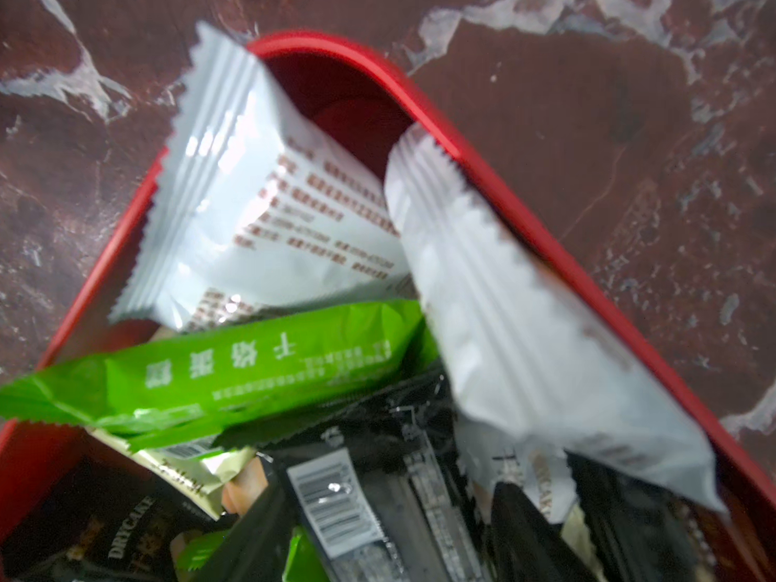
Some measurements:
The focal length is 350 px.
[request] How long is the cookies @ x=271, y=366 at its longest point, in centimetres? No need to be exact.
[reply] Probably 7 centimetres.
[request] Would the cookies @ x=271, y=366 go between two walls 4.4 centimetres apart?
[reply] Yes
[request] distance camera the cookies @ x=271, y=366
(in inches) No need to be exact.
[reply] 3 inches from the camera.
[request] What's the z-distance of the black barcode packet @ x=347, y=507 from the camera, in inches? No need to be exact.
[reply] Around 3 inches.
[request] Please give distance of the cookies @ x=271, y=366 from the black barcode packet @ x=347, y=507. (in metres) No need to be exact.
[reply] About 0.04 metres apart.
